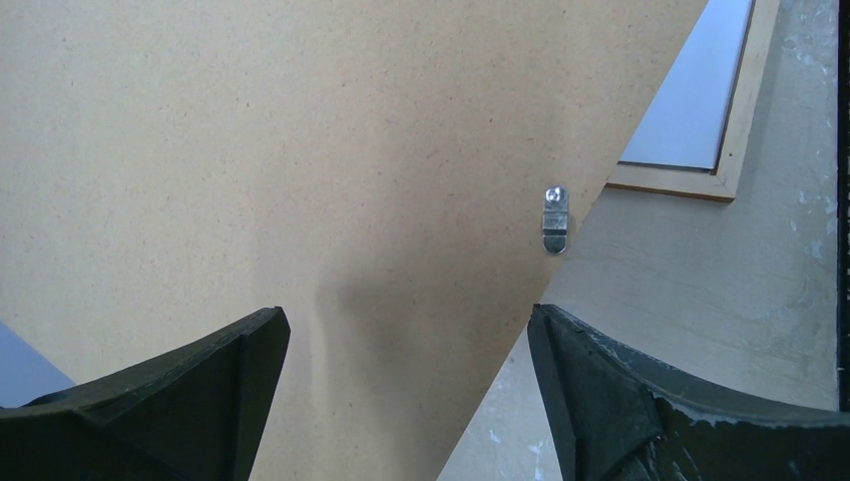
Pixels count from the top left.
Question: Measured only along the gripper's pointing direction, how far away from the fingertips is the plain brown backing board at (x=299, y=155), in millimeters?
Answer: Still 63 mm.

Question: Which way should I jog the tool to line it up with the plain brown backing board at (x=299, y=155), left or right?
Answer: Left, no doubt.

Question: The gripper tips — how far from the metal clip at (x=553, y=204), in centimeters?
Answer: I estimate 6 cm.

